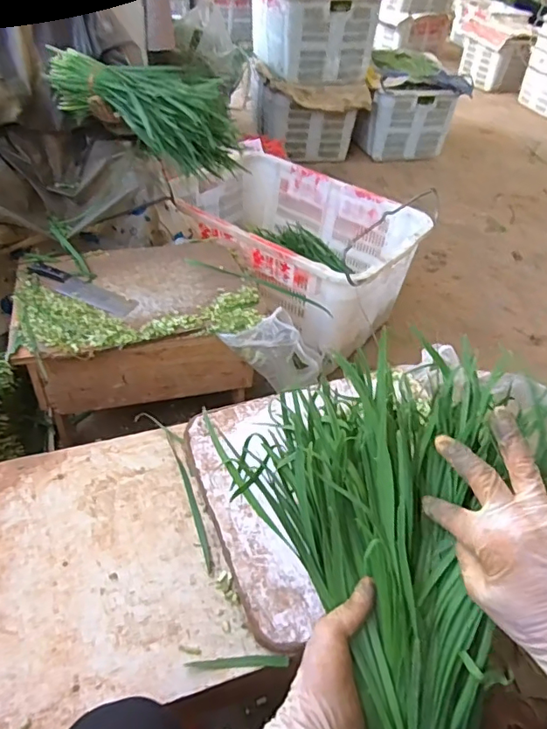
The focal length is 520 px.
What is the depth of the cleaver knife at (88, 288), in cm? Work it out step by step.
Edge pixels: (28, 268), (132, 311)
True size across the line of sight ≈ 24.4 cm
Apparent size = √((132 - 28)² + (311 - 268)²) = 113 px
Distance from the camera = focal length × true size / apparent size = 520 × 24.4 / 113 = 112.3 cm
